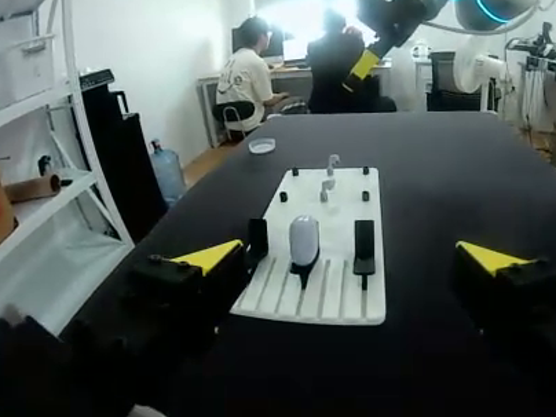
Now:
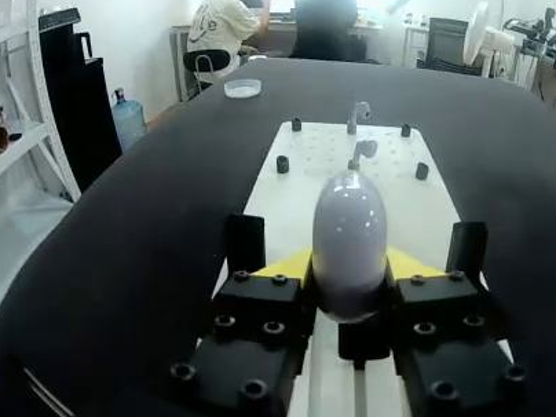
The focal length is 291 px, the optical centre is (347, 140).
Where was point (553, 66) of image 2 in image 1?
[555, 79]
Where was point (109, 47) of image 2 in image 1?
[143, 102]
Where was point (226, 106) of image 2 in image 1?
[250, 160]
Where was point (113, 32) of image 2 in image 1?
[145, 88]
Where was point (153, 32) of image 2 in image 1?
[181, 85]
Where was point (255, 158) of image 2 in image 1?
[268, 195]
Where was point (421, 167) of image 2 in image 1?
[365, 194]
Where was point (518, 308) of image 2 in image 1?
[401, 271]
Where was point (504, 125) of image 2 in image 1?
[453, 156]
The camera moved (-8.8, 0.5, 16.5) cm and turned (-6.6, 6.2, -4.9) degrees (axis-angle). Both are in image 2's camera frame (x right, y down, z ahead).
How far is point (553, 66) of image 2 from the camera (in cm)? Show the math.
In image 1: (555, 79)
Lens distortion: too large to triangulate
Depth by eye: about 165.0 cm
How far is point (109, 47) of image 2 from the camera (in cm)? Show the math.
In image 1: (143, 102)
Lens distortion: too large to triangulate
Depth by eye: about 134.9 cm
